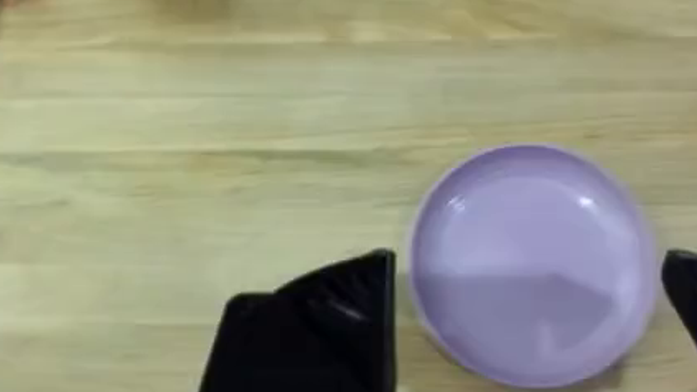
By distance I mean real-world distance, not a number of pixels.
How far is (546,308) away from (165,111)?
34.0 cm

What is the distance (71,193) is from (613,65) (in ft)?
1.461

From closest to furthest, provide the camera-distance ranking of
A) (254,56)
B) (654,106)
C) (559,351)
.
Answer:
1. (559,351)
2. (654,106)
3. (254,56)

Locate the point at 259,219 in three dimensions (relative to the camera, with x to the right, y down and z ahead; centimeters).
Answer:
(-6.9, 1.9, 47.5)

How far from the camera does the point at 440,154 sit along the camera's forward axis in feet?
1.539

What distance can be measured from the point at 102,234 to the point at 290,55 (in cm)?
20.8

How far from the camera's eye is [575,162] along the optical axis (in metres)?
0.432

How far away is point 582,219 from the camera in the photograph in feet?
1.434

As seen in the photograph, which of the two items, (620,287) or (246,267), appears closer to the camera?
(620,287)

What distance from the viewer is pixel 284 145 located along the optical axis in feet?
1.601

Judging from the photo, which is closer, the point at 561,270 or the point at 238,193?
the point at 561,270

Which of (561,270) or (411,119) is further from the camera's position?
(411,119)

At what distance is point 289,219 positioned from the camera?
47.2 cm

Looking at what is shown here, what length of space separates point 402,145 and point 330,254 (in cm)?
10.3

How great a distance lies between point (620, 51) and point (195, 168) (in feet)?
1.156

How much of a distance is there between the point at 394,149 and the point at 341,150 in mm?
42

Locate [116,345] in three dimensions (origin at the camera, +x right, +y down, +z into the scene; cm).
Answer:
(-17.6, 11.4, 46.4)

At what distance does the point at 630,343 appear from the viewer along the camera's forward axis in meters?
0.392

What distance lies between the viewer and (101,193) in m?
0.497

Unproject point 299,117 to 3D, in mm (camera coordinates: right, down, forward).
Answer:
(-39, -63, 492)

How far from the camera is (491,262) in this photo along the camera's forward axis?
43.8 cm

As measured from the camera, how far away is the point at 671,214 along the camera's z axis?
433 millimetres

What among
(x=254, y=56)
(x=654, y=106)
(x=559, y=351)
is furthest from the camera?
(x=254, y=56)
